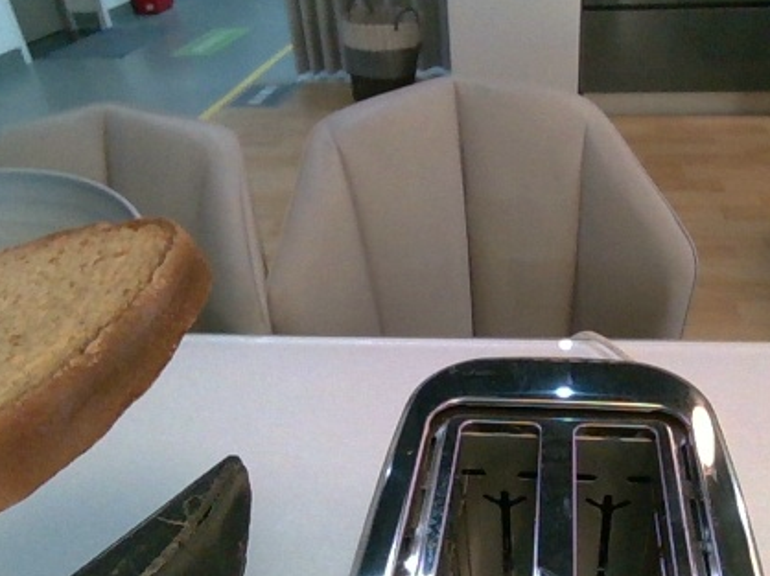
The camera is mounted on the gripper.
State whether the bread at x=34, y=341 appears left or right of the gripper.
Left
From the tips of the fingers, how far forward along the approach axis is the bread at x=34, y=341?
9 cm
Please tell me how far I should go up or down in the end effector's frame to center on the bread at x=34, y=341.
Down 3 cm
